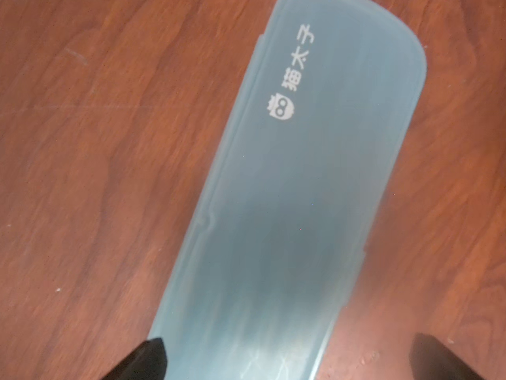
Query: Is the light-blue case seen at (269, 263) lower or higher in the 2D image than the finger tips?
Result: higher
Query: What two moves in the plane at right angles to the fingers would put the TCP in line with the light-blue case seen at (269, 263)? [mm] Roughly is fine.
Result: 10 mm left / 6 mm up
